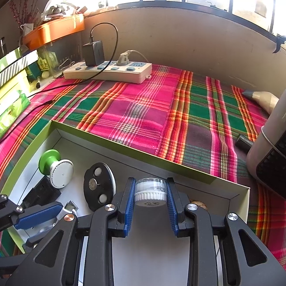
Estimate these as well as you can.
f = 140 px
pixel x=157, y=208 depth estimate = 5 in
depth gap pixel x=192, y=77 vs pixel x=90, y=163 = 6 in
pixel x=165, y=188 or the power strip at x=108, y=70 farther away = The power strip at x=108, y=70
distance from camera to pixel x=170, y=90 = 10 in
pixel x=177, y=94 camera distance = 10 in
